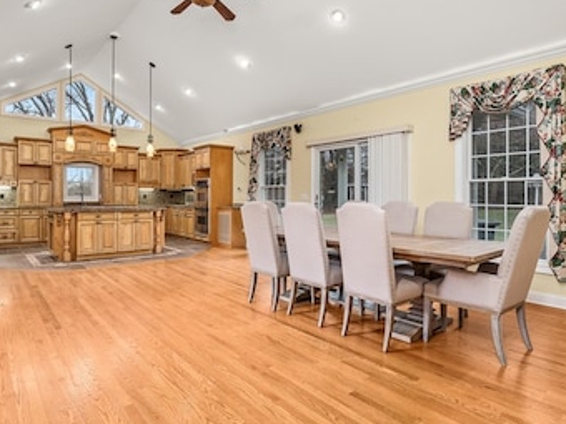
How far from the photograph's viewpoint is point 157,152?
9.58 metres

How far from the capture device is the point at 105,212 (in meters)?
6.34

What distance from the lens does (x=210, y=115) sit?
323 inches

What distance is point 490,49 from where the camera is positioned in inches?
160

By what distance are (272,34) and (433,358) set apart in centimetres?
424

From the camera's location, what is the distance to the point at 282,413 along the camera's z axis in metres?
1.99

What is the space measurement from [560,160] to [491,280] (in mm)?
1964

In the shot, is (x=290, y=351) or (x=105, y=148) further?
(x=105, y=148)

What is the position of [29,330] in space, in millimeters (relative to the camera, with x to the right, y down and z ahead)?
(-2020, 923, 3093)

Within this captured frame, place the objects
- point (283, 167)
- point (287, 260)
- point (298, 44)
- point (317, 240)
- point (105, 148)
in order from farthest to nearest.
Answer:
point (105, 148) → point (283, 167) → point (298, 44) → point (287, 260) → point (317, 240)

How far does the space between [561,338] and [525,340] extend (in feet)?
1.73

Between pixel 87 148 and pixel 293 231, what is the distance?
712 cm

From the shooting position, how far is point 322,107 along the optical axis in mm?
6335

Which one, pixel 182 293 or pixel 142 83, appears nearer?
pixel 182 293

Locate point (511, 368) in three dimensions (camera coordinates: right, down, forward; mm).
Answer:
(1416, 963, 2555)

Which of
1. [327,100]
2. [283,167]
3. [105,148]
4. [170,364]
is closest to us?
[170,364]

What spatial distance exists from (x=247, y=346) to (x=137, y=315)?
1.25 m

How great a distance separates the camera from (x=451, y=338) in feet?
10.1

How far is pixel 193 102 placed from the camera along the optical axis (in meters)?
7.92

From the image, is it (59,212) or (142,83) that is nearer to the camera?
(59,212)

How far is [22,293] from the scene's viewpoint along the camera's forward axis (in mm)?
4190

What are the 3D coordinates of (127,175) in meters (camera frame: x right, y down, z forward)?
(-3.86, -0.93, 9.44)

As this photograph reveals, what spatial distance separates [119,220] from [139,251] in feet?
2.38
